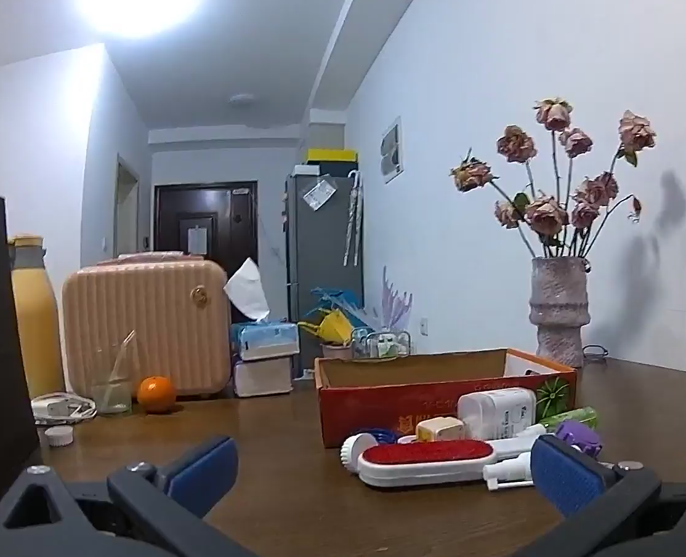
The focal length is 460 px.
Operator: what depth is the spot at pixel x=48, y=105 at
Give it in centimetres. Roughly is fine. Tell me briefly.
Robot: The spot at pixel x=48, y=105 sits 256 cm from the camera.
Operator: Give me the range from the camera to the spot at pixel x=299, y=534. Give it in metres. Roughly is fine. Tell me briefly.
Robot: The distance between the lens and the spot at pixel x=299, y=534 is 0.30 m.
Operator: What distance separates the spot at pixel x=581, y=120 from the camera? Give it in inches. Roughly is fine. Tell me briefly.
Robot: The estimated depth of the spot at pixel x=581, y=120 from the camera is 42 in.
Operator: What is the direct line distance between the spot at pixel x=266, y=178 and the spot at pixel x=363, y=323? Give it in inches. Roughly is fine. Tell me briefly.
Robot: Going straight from the spot at pixel x=266, y=178 to the spot at pixel x=363, y=323 covers 109 in.
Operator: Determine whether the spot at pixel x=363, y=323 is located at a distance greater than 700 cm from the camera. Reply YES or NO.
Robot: NO
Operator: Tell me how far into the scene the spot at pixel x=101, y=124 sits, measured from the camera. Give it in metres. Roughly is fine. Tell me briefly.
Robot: From where the picture was taken, the spot at pixel x=101, y=124 is about 2.90 m away.
